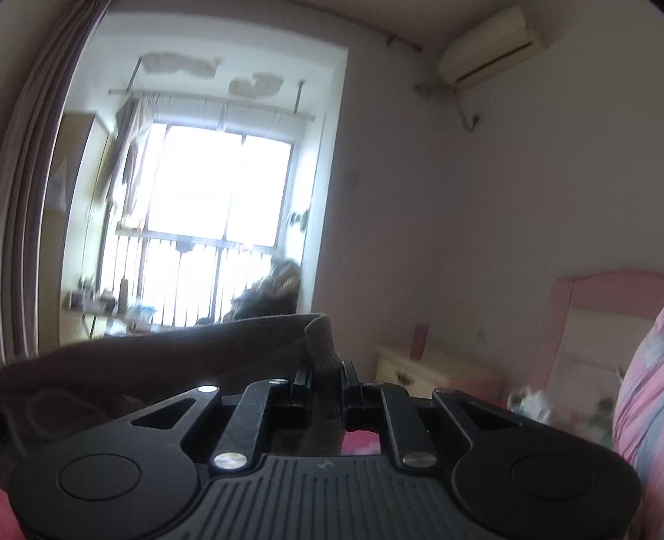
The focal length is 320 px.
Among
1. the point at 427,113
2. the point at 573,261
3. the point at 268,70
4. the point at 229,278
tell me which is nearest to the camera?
the point at 573,261

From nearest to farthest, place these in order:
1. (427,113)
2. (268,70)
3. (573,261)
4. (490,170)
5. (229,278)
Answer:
(573,261) < (490,170) < (427,113) < (268,70) < (229,278)

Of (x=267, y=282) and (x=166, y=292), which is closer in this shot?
(x=267, y=282)

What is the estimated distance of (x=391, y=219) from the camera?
1.75 metres

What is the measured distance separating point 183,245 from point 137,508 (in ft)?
10.36

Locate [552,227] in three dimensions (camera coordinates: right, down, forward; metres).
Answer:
(0.955, -0.200, 1.172)

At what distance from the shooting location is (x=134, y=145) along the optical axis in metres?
2.15

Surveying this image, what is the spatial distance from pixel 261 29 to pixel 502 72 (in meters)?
1.45

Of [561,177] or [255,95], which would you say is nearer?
[561,177]

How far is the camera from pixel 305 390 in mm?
91

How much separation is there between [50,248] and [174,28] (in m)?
1.56

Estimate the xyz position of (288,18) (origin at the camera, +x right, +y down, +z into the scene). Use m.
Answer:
(-0.254, -1.555, 1.550)

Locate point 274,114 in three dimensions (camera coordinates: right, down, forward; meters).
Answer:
(-0.567, -1.567, 2.969)

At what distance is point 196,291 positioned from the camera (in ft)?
9.53

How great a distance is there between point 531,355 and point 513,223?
0.62 meters

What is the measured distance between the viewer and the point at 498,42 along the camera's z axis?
1.32m

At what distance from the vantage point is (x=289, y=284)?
1.93 metres

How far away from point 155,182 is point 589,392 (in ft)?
11.42

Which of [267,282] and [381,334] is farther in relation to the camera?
[267,282]

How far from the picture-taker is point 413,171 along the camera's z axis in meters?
1.80

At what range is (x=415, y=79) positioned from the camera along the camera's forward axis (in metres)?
1.83

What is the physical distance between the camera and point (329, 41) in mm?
1638

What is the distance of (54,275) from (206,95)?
7.418 feet
